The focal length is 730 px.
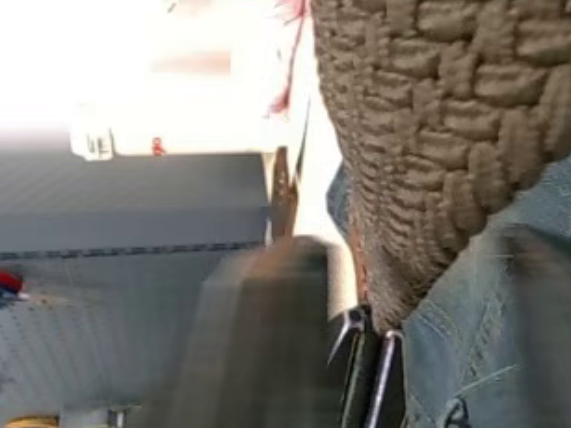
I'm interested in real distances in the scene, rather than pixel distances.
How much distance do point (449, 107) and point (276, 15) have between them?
2.041ft

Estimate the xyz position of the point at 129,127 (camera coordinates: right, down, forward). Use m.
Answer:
(-0.166, -0.094, 0.814)

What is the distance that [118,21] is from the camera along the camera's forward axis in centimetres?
81.4

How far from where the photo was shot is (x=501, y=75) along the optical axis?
70 millimetres

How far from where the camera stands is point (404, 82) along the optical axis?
0.08 meters

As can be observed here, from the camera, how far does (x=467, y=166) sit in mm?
77

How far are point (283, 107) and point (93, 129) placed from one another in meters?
0.21

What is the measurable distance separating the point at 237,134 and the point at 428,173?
751mm

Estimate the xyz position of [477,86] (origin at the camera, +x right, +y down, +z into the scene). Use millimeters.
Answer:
(19, -13, 72)

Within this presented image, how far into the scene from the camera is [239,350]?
0.235ft

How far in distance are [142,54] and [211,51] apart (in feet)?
0.29

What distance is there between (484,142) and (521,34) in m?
0.01

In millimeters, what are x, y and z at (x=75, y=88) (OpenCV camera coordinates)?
(-245, -148, 897)

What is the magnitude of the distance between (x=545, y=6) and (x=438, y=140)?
18 millimetres

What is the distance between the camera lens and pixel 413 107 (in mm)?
78

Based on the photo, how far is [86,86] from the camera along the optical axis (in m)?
0.90

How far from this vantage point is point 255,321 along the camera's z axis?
0.08m

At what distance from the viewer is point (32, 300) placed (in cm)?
110.6
